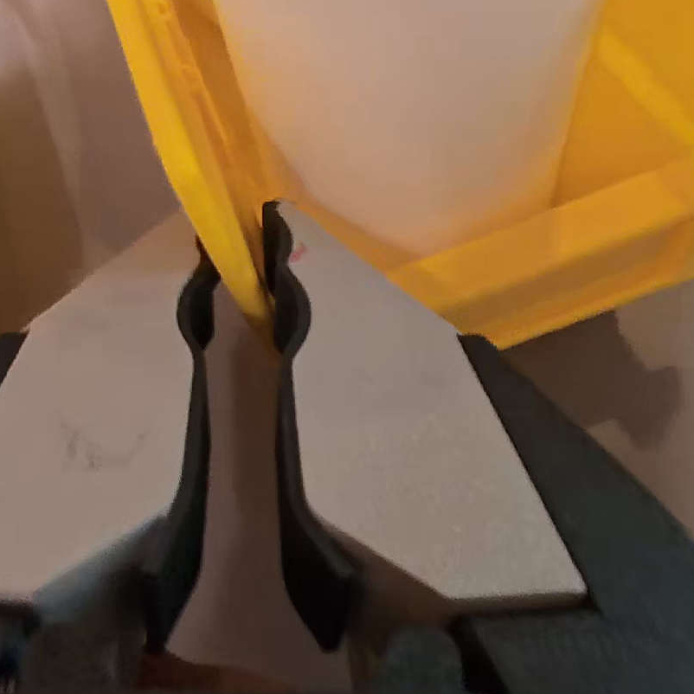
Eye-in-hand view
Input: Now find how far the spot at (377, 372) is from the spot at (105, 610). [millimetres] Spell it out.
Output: forty-two millimetres
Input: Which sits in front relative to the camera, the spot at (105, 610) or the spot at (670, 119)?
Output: the spot at (105, 610)
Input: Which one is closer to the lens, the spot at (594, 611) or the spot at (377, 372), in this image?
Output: the spot at (594, 611)
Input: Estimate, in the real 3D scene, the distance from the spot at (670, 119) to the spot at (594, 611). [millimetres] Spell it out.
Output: one hundred twelve millimetres
